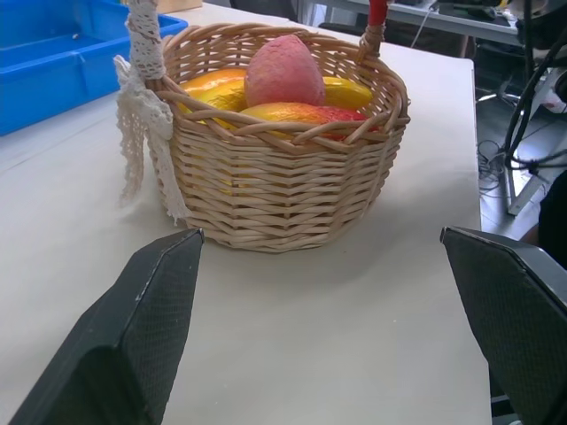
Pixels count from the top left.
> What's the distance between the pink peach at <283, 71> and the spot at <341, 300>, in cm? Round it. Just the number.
17
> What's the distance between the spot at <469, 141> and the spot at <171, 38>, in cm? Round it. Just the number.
36
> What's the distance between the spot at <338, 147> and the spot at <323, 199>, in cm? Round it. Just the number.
4
